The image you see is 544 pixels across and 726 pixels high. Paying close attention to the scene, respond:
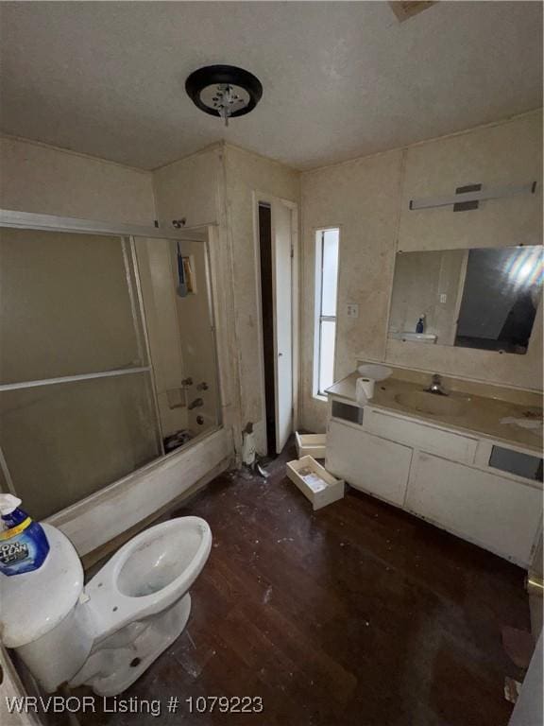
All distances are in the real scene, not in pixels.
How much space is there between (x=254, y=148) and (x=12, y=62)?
1.18m

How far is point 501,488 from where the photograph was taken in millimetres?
1432

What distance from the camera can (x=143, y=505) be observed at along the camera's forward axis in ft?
5.74

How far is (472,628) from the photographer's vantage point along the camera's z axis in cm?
127

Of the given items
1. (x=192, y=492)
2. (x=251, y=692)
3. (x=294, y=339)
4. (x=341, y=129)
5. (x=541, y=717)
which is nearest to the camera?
(x=541, y=717)

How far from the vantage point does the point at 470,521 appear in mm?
1565

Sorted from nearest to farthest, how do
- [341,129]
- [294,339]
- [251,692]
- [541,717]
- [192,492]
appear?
[541,717] < [251,692] < [341,129] < [192,492] < [294,339]

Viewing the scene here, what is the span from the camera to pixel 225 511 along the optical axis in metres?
1.92

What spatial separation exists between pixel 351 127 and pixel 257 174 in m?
0.66

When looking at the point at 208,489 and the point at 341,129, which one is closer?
the point at 341,129

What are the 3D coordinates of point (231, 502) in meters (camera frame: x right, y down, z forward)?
(-0.29, 1.00, 2.00)

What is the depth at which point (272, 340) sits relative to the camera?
231 centimetres

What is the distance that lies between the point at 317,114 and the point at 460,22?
666mm

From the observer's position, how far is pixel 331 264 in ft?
7.65

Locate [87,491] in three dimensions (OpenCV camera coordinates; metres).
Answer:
(-1.12, 0.78, 1.69)

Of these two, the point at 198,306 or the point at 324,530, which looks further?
the point at 198,306

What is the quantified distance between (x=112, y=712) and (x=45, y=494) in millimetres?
1014

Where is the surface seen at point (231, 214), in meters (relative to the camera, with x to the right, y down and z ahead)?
(-0.26, -0.97, 1.82)

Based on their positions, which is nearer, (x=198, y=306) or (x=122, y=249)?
(x=122, y=249)

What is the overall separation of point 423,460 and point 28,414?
2.23 metres

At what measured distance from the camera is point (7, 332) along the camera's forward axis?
1392mm

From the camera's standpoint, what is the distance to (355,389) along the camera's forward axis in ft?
6.41

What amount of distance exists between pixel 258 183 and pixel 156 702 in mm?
2710
